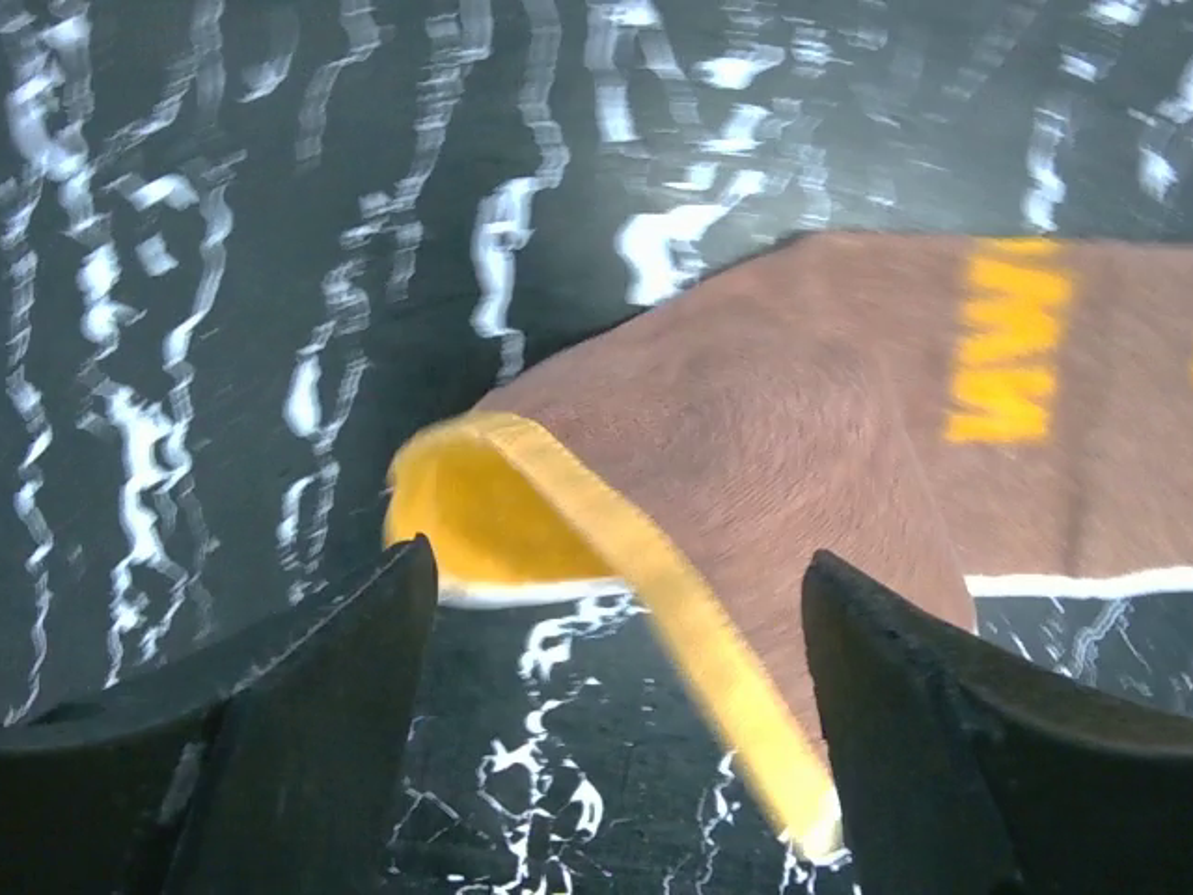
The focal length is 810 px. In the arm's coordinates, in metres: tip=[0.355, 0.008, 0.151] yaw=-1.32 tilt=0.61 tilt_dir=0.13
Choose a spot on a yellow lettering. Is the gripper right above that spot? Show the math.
Yellow lettering: pixel (1003, 392)
Going straight down, the gripper lands at: (591, 409)
Error right in the picture ~ 0.145 m
Error up in the picture ~ 0.003 m
Picture right, in the arm's axes = (cos(yaw), sin(yaw)) = (cos(-1.32), sin(-1.32)) = (0.248, -0.969)
Picture up, in the arm's axes = (-sin(yaw), cos(yaw)) = (0.969, 0.248)
Move = error right * picture right + error up * picture up = 0.145 * (0.248, -0.969) + 0.003 * (0.969, 0.248) = (0.039, -0.140) m
Goal = tip + move = (0.355, 0.008) + (0.039, -0.140) = (0.394, -0.132) m
Distance to move = sqrt(0.039**2 + (-0.140)**2) = 0.145 m
Lined up (within 0.02 m)? 0.145 >= 0.02, so no
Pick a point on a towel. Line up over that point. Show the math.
Towel: pixel (1136, 409)
Going straight down, the gripper lands at: (591, 409)
Error right in the picture ~ 0.197 m
Error up in the picture ~ -0.004 m
Picture right, in the arm's axes = (cos(yaw), sin(yaw)) = (cos(-1.32), sin(-1.32)) = (0.248, -0.969)
Picture up, in the arm's axes = (-sin(yaw), cos(yaw)) = (0.969, 0.248)
Move = error right * picture right + error up * picture up = 0.197 * (0.248, -0.969) + (-0.004) * (0.969, 0.248) = (0.045, -0.192) m
Goal = tip + move = (0.355, 0.008) + (0.045, -0.192) = (0.400, -0.184) m
Distance to move = sqrt(0.045**2 + (-0.192)**2) = 0.197 m
Lined up before moving (within 0.02 m)? 0.197 >= 0.02, so no
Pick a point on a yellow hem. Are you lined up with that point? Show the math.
Yellow hem: pixel (521, 517)
Going straight down, the gripper lands at: (591, 409)
Error right in the picture ~ -0.026 m
Error up in the picture ~ -0.038 m
Picture right, in the arm's axes = (cos(yaw), sin(yaw)) = (cos(-1.32), sin(-1.32)) = (0.248, -0.969)
Picture up, in the arm's axes = (-sin(yaw), cos(yaw)) = (0.969, 0.248)
Move = error right * picture right + error up * picture up = -0.026 * (0.248, -0.969) + (-0.038) * (0.969, 0.248) = (-0.043, 0.016) m
Goal = tip + move = (0.355, 0.008) + (-0.043, 0.016) = (0.312, 0.024) m
Distance to move = sqrt((-0.043)**2 + 0.016**2) = 0.046 m
Lined up (within 0.02 m)? 0.046 >= 0.02, so no
